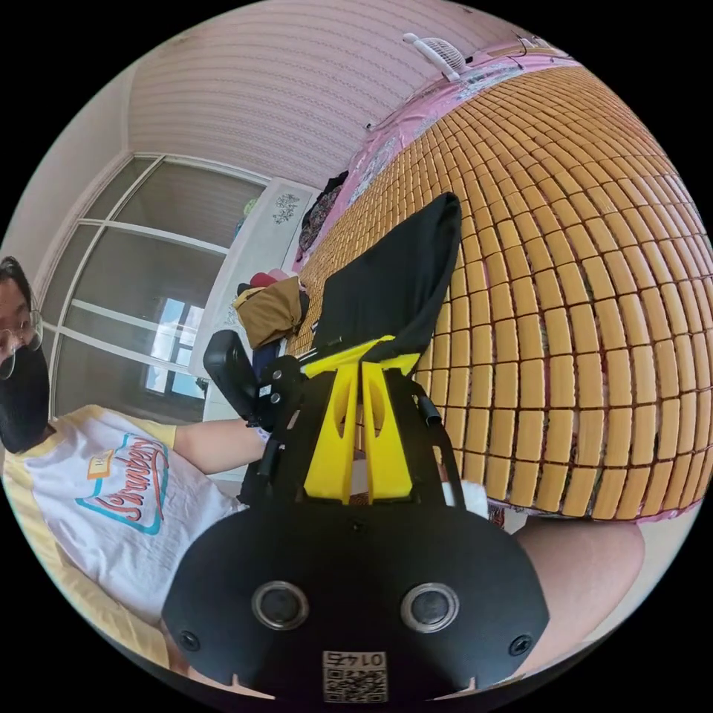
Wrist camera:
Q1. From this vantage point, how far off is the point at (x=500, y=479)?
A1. Its depth is about 12.6 cm.

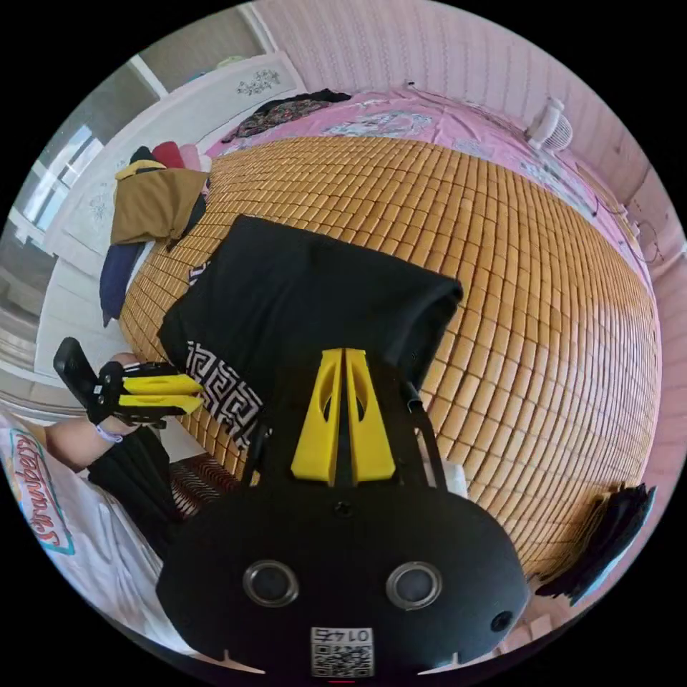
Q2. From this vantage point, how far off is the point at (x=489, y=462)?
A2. Its depth is about 17.5 cm.

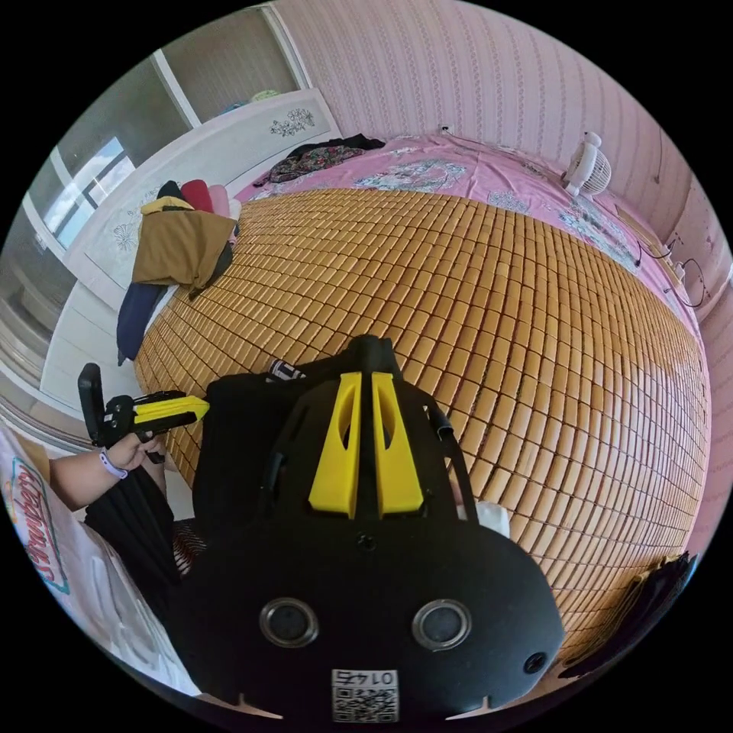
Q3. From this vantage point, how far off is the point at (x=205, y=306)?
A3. Its depth is about 39.1 cm.

